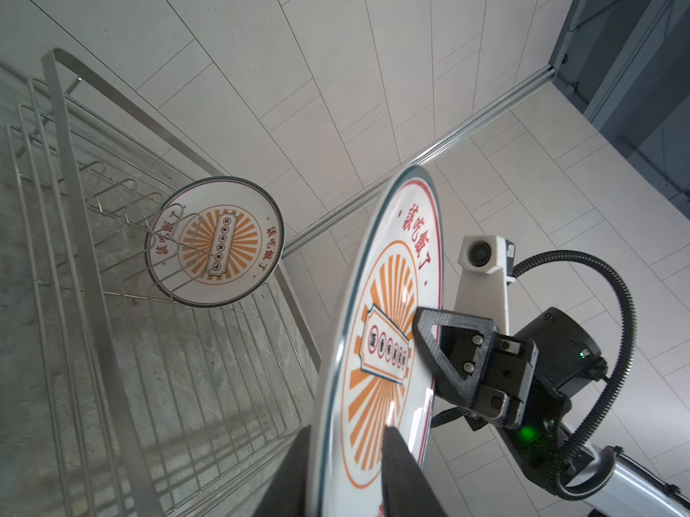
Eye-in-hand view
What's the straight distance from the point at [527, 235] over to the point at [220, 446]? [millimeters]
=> They're about 830 mm apart.
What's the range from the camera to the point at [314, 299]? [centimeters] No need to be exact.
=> The camera is 91 cm from the point at [314, 299].
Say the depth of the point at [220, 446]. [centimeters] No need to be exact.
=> Around 34 cm.
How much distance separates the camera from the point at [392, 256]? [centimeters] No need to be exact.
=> The depth is 14 cm.
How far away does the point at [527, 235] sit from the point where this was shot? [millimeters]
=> 784 mm.
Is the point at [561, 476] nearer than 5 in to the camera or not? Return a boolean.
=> false
